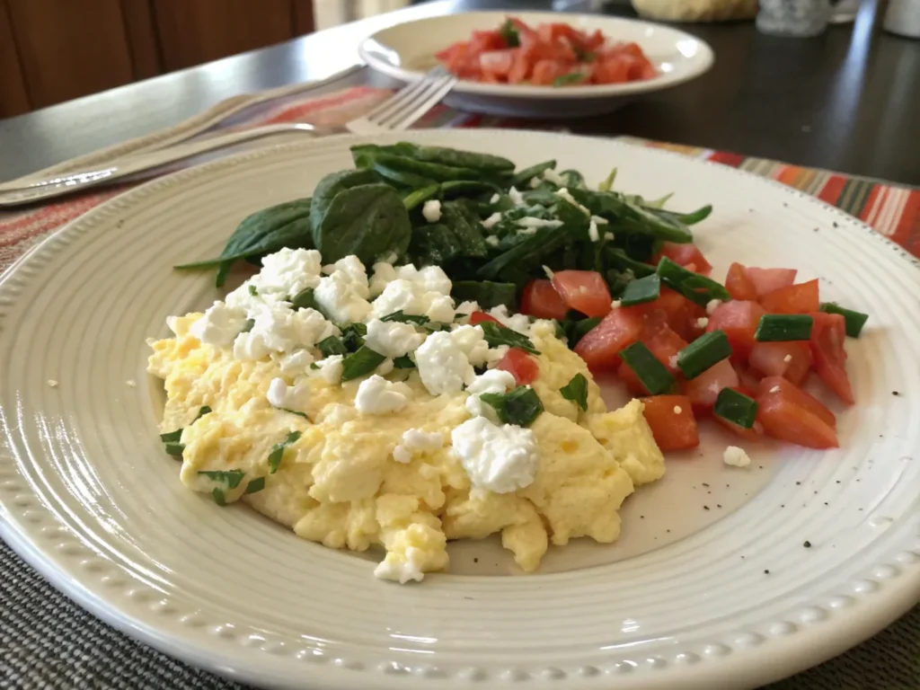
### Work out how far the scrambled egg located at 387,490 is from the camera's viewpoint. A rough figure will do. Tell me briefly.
The depth is 11 inches.

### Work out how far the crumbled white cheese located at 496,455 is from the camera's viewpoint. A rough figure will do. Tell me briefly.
The depth is 10 inches.

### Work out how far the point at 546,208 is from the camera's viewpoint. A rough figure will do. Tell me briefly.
The depth is 14 inches.

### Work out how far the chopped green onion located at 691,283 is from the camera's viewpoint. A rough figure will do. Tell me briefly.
The depth is 13 inches.

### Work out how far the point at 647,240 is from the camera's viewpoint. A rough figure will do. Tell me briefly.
The depth is 15 inches.

